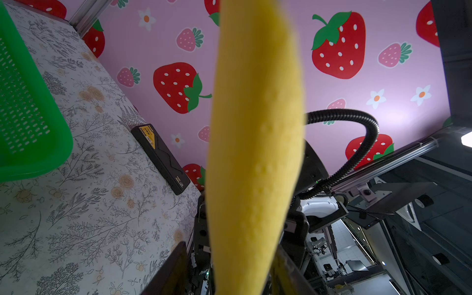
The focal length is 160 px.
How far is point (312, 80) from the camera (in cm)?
57.3
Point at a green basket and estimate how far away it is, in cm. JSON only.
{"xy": [35, 131], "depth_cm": 24.7}
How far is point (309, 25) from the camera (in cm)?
51.9
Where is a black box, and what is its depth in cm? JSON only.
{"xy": [145, 133], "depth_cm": 53.5}
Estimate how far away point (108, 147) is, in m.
0.420
